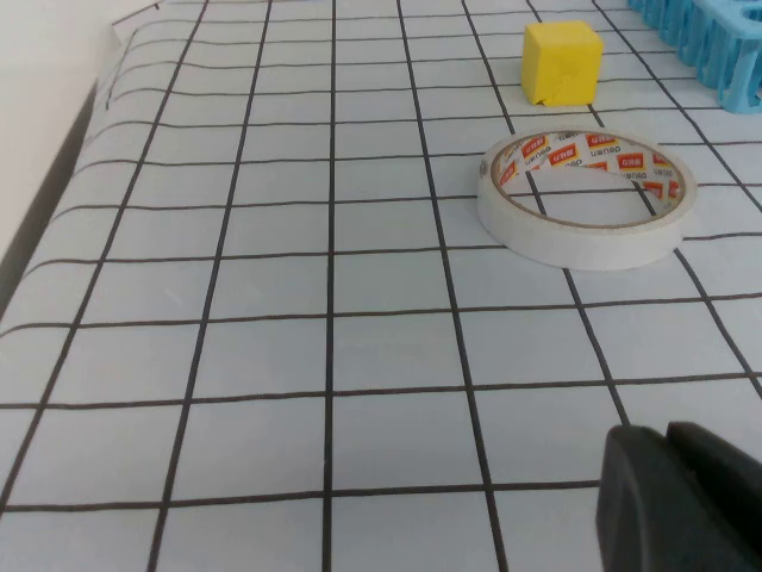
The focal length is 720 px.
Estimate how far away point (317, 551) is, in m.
0.211
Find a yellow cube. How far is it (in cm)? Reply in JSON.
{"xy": [562, 50], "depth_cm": 41.3}
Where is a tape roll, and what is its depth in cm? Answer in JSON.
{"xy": [551, 241], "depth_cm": 30.9}
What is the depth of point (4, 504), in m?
0.224
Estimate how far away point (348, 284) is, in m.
0.307
